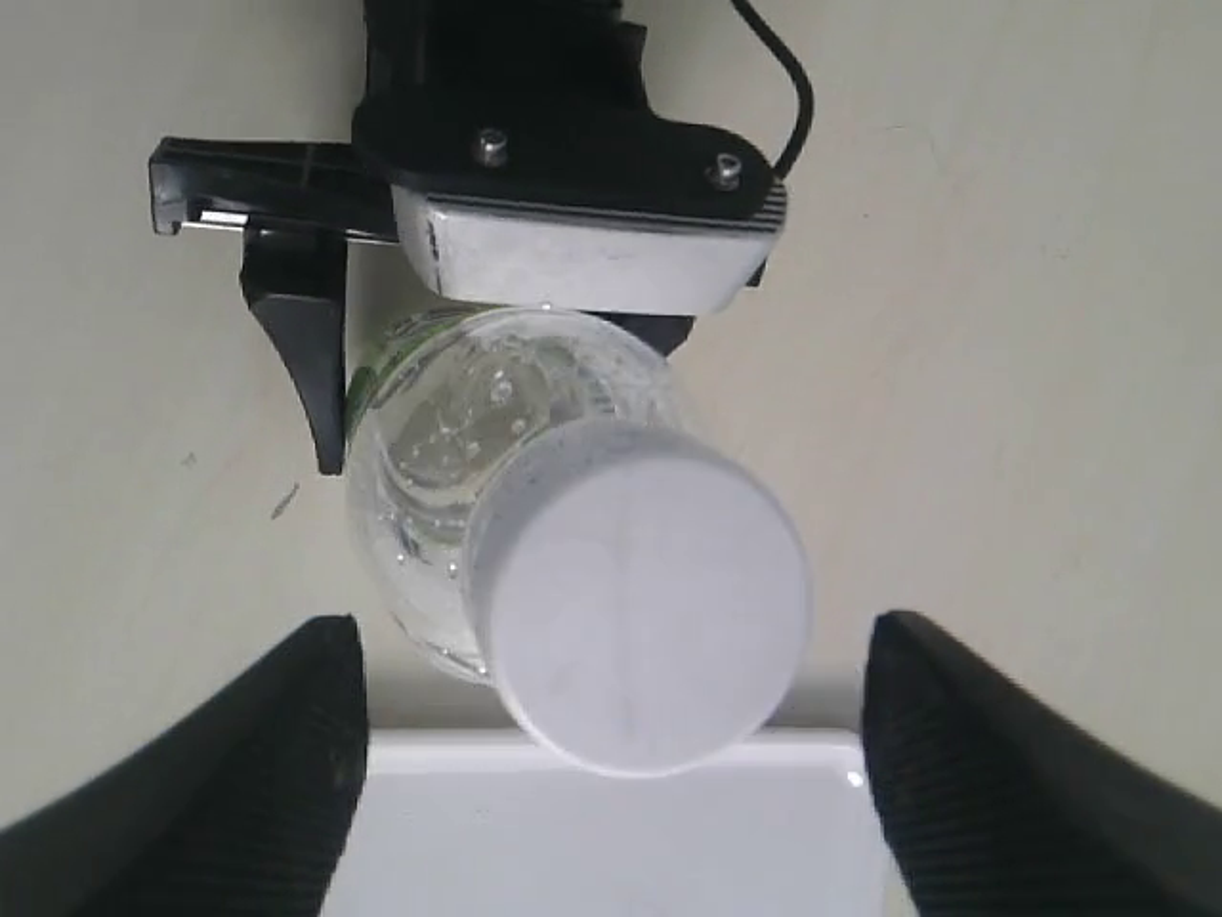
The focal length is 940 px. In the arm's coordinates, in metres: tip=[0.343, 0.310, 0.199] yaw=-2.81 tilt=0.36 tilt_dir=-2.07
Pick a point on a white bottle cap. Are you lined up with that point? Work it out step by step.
White bottle cap: pixel (638, 577)
Where the gripper would land: (619, 686)
Error right in the image ~ -0.001 m
Error up in the image ~ 0.016 m
Image right, in the arm's axes = (cos(yaw), sin(yaw)) = (cos(-2.81), sin(-2.81)) = (-0.946, -0.326)
Image up, in the arm's axes = (-sin(yaw), cos(yaw)) = (0.326, -0.946)
Move = error right * image right + error up * image up = -0.001 * (-0.946, -0.326) + 0.016 * (0.326, -0.946) = (0.006, -0.015) m
New position = tip + move = (0.343, 0.310) + (0.006, -0.015) = (0.349, 0.295) m
Distance to move = sqrt(0.006**2 + (-0.015)**2) = 0.016 m
Lined up (within 0.02 m)? 0.016 < 0.02, so yes
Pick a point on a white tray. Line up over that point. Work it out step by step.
White tray: pixel (478, 826)
Where the gripper would land: (619, 686)
Error right in the image ~ 0.018 m (as if seen from straight overhead; perspective puts the point's pixel left of the landing spot)
Error up in the image ~ -0.141 m
Image right, in the arm's axes = (cos(yaw), sin(yaw)) = (cos(-2.81), sin(-2.81)) = (-0.946, -0.326)
Image up, in the arm's axes = (-sin(yaw), cos(yaw)) = (0.326, -0.946)
Move = error right * image right + error up * image up = 0.018 * (-0.946, -0.326) + (-0.141) * (0.326, -0.946) = (-0.063, 0.128) m
New position = tip + move = (0.343, 0.310) + (-0.063, 0.128) = (0.280, 0.438) m
Distance to move = sqrt((-0.063)**2 + 0.128**2) = 0.143 m
Lined up before the move (within 0.02 m)? 0.143 >= 0.02, so no
